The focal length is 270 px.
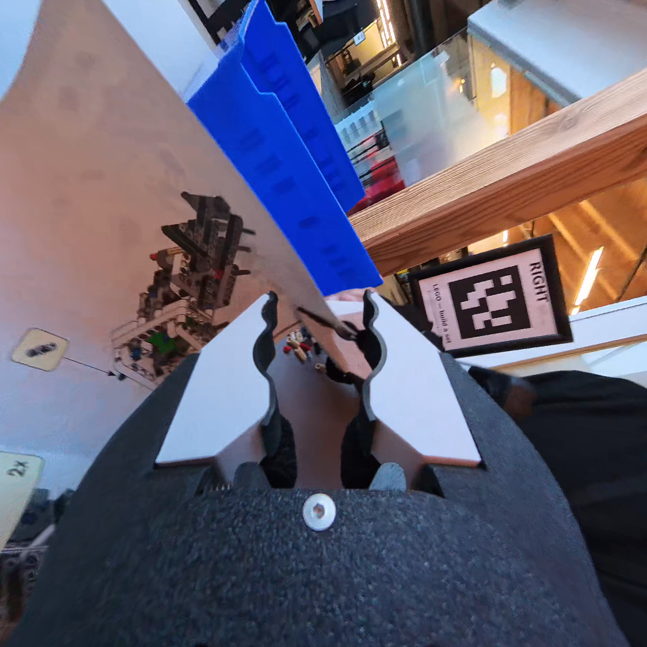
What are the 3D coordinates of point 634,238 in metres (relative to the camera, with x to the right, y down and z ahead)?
(3.824, -1.041, 3.336)

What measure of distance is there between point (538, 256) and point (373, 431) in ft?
2.40

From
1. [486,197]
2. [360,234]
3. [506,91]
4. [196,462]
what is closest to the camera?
[196,462]

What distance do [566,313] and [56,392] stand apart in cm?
82.2

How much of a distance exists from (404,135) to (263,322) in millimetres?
4600

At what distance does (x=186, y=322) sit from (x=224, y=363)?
10.7cm

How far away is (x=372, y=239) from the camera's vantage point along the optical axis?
811 mm

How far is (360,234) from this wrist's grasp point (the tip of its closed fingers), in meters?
0.76

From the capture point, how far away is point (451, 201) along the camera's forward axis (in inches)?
28.37

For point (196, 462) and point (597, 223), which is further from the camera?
point (597, 223)

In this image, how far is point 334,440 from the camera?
0.33m

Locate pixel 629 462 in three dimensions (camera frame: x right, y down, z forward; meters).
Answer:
(0.359, 0.163, 0.319)

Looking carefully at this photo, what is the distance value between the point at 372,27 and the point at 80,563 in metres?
6.94

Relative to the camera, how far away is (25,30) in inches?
6.26

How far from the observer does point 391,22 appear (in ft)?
15.26

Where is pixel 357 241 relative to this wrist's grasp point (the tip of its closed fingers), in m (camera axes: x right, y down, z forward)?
(0.040, -0.081, 0.165)

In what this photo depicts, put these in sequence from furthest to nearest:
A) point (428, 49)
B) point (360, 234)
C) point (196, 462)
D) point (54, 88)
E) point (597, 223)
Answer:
point (428, 49) → point (597, 223) → point (360, 234) → point (54, 88) → point (196, 462)

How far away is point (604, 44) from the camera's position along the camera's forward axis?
7.939ft

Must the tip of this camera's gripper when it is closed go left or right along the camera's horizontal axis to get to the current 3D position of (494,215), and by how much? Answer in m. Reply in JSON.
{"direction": "right", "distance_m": 0.465}

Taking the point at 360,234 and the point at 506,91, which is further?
the point at 506,91

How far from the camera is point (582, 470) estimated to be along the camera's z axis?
1.084 ft

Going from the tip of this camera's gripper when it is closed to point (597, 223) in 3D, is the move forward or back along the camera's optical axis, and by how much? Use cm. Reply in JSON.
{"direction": "forward", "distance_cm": 394.4}

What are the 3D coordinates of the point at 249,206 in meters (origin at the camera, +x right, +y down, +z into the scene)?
(-0.034, -0.054, 0.125)

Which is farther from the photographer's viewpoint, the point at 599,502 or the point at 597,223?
the point at 597,223

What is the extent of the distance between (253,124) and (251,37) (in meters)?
0.20

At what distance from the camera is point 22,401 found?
11.0 centimetres

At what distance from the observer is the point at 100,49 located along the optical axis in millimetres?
85
